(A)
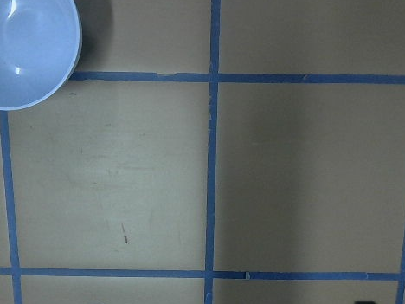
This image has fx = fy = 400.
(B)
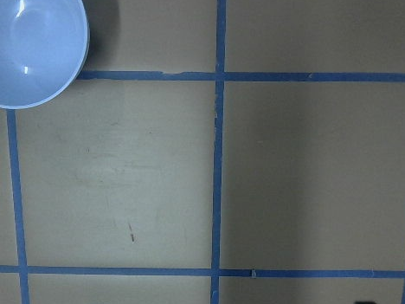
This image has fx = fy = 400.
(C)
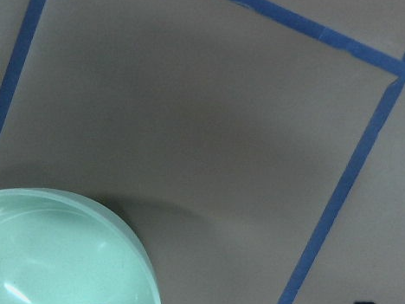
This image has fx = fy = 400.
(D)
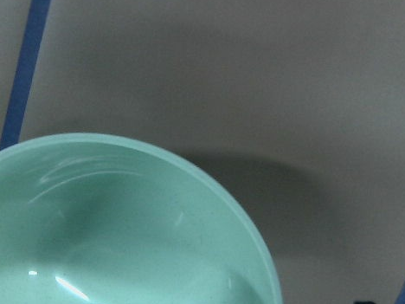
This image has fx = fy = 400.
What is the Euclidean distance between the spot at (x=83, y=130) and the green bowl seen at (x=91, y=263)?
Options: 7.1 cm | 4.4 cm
7.1 cm
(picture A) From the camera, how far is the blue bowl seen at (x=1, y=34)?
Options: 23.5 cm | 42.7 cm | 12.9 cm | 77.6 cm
42.7 cm
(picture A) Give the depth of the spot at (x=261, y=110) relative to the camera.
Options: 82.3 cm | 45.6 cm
45.6 cm
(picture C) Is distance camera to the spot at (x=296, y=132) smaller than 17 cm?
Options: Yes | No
No
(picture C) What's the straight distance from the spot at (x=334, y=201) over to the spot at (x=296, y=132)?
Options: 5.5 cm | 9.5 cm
5.5 cm
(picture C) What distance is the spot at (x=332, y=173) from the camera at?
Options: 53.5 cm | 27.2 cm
27.2 cm
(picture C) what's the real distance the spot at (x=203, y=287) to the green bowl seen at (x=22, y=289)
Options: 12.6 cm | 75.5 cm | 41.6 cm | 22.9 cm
12.6 cm
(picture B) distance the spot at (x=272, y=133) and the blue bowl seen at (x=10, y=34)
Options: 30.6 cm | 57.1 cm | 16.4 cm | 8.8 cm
30.6 cm
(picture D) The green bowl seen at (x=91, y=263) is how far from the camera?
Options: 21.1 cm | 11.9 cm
21.1 cm
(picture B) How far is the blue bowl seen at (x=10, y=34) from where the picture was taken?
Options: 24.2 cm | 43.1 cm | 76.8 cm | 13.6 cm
43.1 cm
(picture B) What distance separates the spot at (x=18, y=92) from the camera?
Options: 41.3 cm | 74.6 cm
41.3 cm
